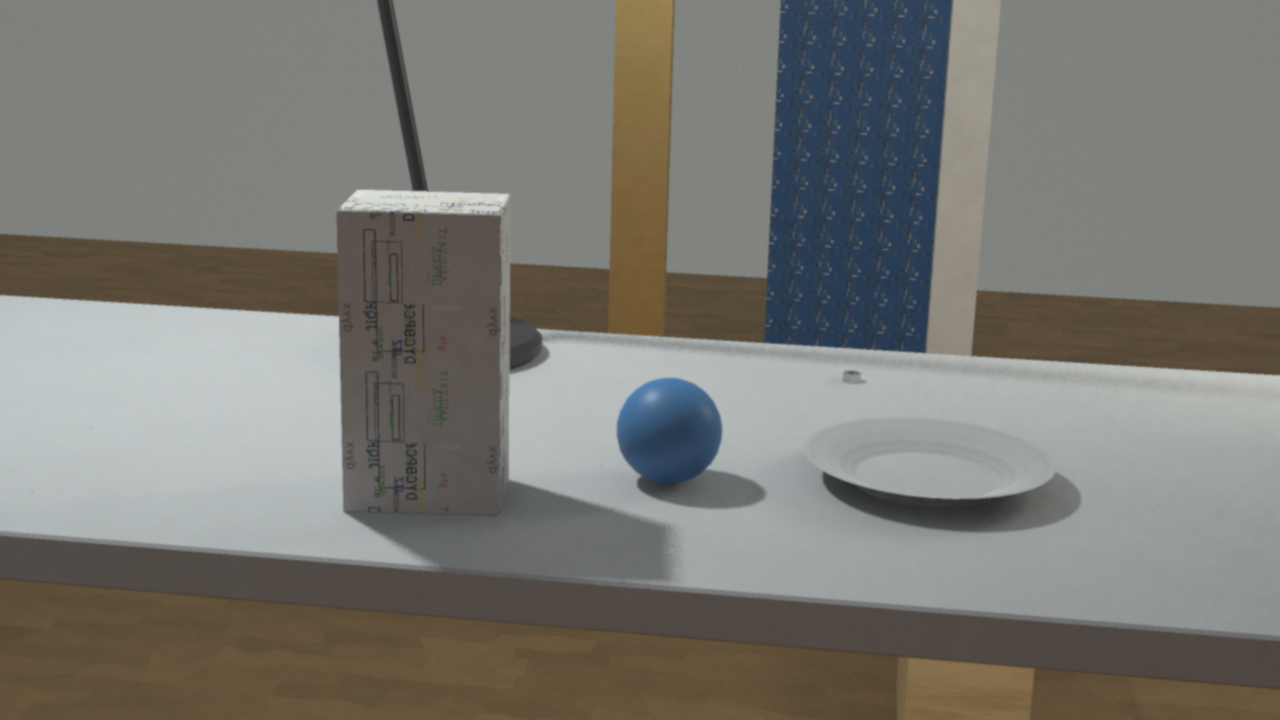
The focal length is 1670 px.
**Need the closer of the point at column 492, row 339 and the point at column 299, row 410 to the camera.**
The point at column 492, row 339 is closer to the camera.

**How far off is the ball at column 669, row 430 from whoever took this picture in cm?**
101.8 centimetres.

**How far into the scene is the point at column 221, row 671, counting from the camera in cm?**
That's 277.2 centimetres.

